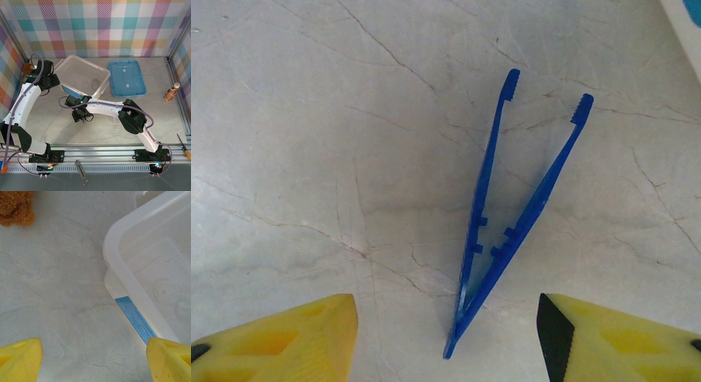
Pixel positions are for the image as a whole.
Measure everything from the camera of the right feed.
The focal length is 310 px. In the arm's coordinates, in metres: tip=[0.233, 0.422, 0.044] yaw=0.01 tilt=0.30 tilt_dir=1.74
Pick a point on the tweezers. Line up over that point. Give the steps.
Tweezers: pixel (514, 230)
Going straight down, the gripper lands at: (450, 273)
Gap right in the picture ≈ 0.023 m
Gap up in the picture ≈ 0.017 m
Picture right, in the arm's axes = (cos(yaw), sin(yaw)) = (cos(0.01), sin(0.01)) = (1.000, 0.010)
Picture up, in the arm's axes = (-sin(yaw), cos(yaw)) = (-0.010, 1.000)
Move = gap right * picture right + gap up * picture up = 0.023 * (1.000, 0.010) + 0.017 * (-0.010, 1.000) = (0.023, 0.017) m
New position = tip + move = (0.233, 0.422) + (0.023, 0.017) = (0.256, 0.439) m
Distance to move = sqrt(0.023^2 + 0.017^2) = 0.029 m
Lined up to begin with (within 0.02 m)? 0.029 >= 0.02, so no
